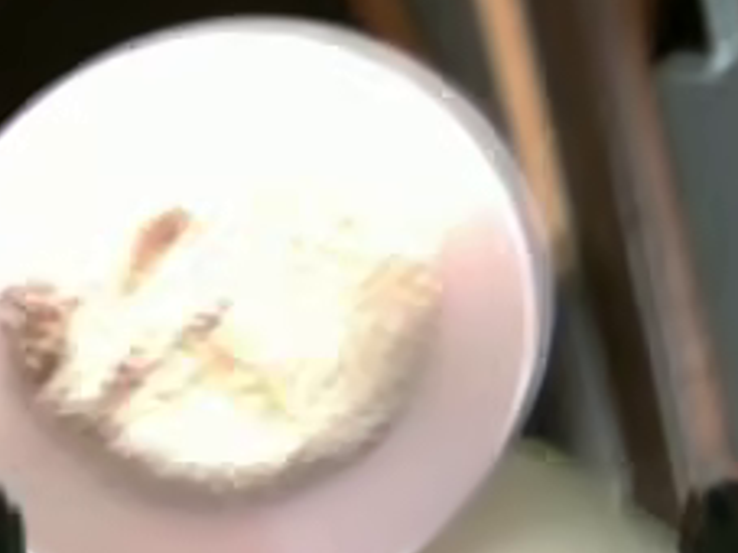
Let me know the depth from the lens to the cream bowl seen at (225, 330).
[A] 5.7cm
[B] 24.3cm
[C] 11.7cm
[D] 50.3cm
[B] 24.3cm
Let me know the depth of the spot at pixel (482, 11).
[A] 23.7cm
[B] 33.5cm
[A] 23.7cm
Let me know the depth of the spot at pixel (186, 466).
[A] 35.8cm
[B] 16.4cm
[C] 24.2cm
[C] 24.2cm
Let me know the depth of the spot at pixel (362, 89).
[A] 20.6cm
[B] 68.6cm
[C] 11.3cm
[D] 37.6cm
[A] 20.6cm
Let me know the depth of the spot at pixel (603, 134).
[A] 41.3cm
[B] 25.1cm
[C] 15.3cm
[B] 25.1cm
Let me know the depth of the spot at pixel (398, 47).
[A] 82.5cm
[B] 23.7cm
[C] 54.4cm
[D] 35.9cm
[B] 23.7cm
